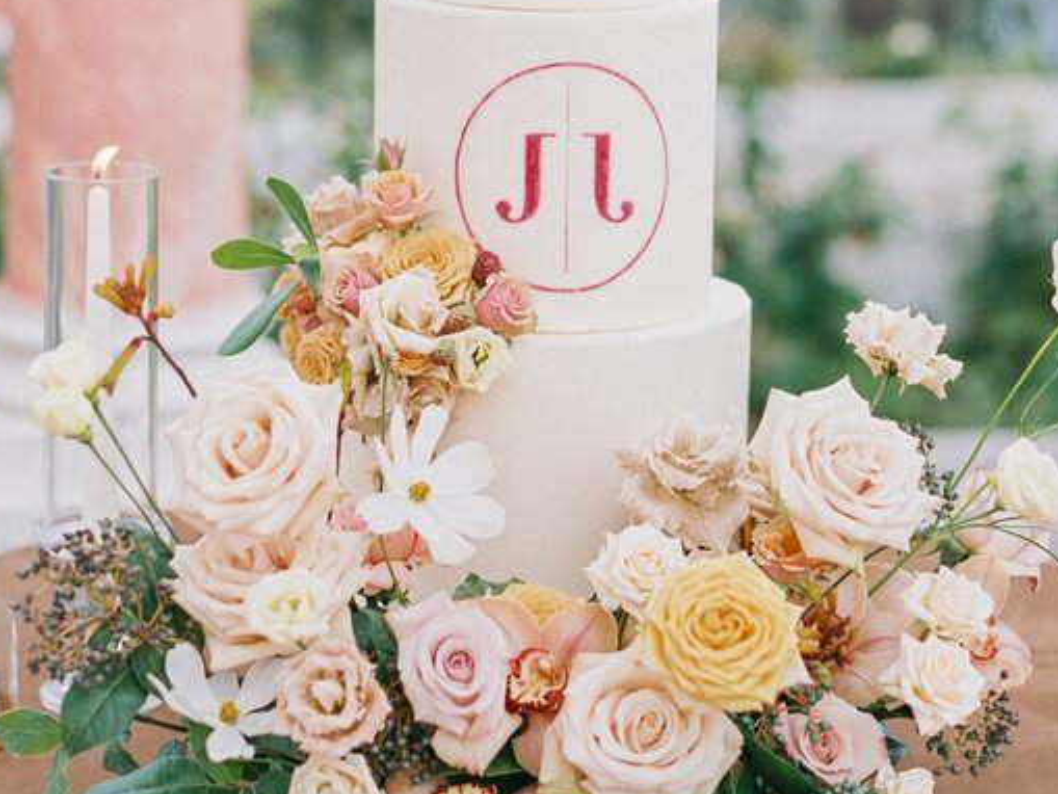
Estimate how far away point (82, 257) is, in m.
2.318
